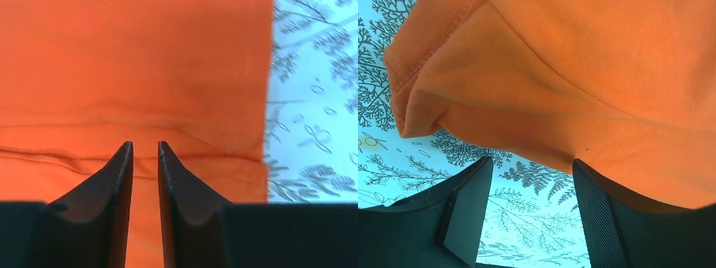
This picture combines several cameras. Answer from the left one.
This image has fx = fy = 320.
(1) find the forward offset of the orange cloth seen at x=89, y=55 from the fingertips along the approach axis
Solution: 88mm
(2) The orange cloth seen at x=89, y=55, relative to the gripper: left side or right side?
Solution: left
